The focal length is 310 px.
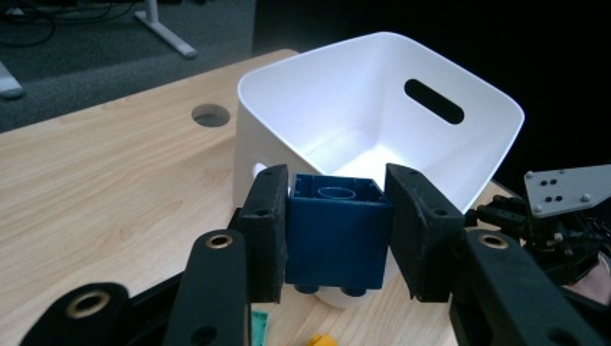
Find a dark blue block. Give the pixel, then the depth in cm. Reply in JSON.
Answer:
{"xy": [335, 231], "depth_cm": 9.3}

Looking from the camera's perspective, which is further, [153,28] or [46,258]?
[153,28]

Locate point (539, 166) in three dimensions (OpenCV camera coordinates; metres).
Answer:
(0.886, -0.027, 1.177)

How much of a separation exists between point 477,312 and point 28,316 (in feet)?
0.97

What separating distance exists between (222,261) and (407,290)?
29.8 centimetres

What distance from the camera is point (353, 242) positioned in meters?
0.09

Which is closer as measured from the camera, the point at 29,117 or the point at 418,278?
the point at 418,278

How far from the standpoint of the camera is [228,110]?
431 mm

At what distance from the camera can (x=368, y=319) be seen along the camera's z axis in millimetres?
287

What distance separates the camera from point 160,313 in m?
0.06

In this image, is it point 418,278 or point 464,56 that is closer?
point 418,278

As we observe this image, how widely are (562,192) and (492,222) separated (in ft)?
0.32

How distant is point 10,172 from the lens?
295 millimetres

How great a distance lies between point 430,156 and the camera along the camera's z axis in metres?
0.41

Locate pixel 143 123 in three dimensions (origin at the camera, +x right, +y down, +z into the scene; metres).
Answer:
(-0.197, -0.061, 0.378)

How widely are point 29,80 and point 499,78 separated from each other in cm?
178.7

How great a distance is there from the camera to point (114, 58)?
4.815ft

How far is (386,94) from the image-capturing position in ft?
1.34
